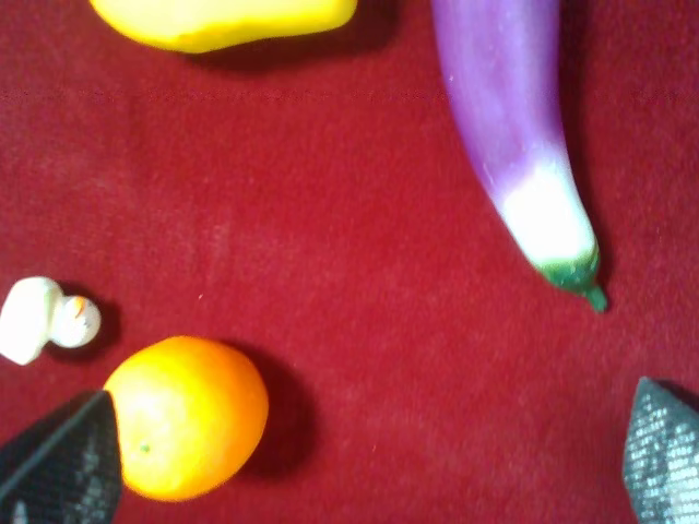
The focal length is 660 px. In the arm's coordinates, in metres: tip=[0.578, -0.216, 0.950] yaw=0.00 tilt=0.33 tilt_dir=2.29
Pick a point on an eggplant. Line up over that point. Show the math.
Eggplant: pixel (496, 44)
Where the gripper would land: (438, 263)
Error right in the image ≈ 0.023 m
Error up in the image ≈ 0.092 m
Image right, in the arm's axes = (cos(yaw), sin(yaw)) = (cos(0.00), sin(0.00)) = (1.000, 0.000)
Image up, in the arm's axes = (-sin(yaw), cos(yaw)) = (0.000, 1.000)
Move = error right · image right + error up · image up = 0.023 · (1.000, 0.000) + 0.092 · (0.000, 1.000) = (0.023, 0.092) m
Goal = tip + move = (0.578, -0.216) + (0.023, 0.092) = (0.601, -0.124) m
Length of the move = √(0.023² + 0.092²) = 0.095 m
Lined up already (within 0.02 m)? 0.095 ≥ 0.02, so no
